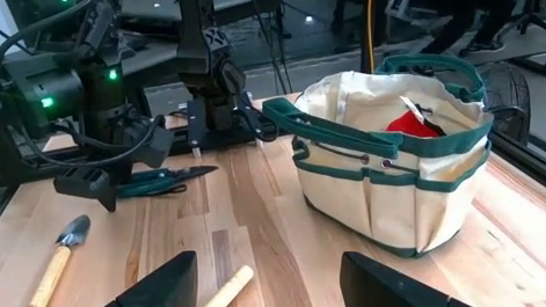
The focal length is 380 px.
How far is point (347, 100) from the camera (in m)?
0.448
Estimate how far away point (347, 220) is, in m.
0.414
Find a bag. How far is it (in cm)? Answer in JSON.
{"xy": [388, 181], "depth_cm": 33.9}
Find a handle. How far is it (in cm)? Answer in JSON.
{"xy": [41, 299], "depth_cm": 39.7}
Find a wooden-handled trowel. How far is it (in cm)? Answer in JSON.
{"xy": [72, 236], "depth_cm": 48.3}
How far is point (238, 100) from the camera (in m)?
0.633
